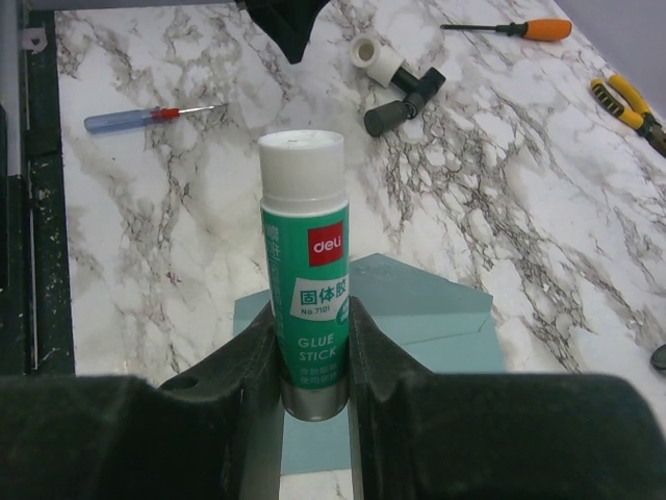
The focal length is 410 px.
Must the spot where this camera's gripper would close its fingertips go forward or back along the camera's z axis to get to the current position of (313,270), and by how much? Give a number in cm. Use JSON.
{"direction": "back", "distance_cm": 6.1}

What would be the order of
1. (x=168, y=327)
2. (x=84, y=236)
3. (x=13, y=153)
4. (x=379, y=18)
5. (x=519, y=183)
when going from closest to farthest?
(x=168, y=327)
(x=84, y=236)
(x=13, y=153)
(x=519, y=183)
(x=379, y=18)

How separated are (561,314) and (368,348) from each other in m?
0.343

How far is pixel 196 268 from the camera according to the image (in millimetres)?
340

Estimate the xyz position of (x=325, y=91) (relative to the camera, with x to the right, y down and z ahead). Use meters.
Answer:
(-0.013, -0.184, 0.463)

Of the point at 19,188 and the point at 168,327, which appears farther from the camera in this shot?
the point at 19,188

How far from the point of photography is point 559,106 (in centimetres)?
51.5

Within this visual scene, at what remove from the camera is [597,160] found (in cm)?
47.7

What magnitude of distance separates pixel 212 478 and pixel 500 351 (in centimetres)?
32.8

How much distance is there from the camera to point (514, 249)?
0.397 m

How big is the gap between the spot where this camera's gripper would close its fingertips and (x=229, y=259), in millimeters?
217

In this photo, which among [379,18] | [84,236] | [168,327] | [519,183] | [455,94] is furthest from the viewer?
[379,18]

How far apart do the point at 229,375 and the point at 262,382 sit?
0.012 metres

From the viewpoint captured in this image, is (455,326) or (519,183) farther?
(519,183)

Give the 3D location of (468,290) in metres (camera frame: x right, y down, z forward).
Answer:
(0.119, 0.033, 0.366)

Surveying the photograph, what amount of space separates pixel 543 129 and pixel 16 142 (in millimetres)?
562

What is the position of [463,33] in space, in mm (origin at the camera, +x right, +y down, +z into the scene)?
(176, -302, 558)

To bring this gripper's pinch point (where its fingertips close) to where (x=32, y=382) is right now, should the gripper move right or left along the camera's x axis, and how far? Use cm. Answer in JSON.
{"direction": "left", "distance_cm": 1.9}

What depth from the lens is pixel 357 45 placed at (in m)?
0.448

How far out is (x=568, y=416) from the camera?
1.21 inches

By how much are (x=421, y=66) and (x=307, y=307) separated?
499 mm

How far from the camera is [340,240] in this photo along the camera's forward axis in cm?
8.9

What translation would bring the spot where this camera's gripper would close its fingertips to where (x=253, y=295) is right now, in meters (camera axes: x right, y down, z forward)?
(-0.062, 0.015, 0.186)

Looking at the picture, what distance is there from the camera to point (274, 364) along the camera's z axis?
0.336 feet

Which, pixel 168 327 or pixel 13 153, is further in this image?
pixel 13 153

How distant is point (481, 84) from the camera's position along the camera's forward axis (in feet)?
1.678

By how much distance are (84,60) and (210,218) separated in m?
0.243
